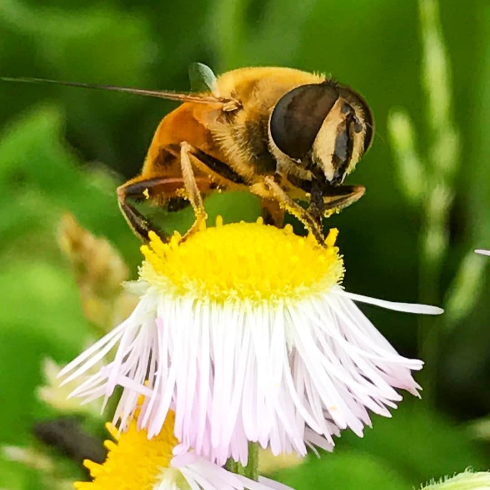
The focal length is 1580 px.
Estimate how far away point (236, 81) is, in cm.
7.3
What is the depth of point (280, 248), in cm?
6.4
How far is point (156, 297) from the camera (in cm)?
6.5
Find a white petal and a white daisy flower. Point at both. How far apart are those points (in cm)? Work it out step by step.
White petal: at (393, 304), depth ≈ 6.3 cm
White daisy flower: at (249, 346), depth ≈ 6.2 cm
Offset in the image plane ≈ 0.6 cm
Depth offset = 6.3 - 6.2 = 0.1 cm
Distance = sqrt(offset in the image plane^2 + depth offset^2) = sqrt(0.6^2 + 0.1^2) = 0.6 cm
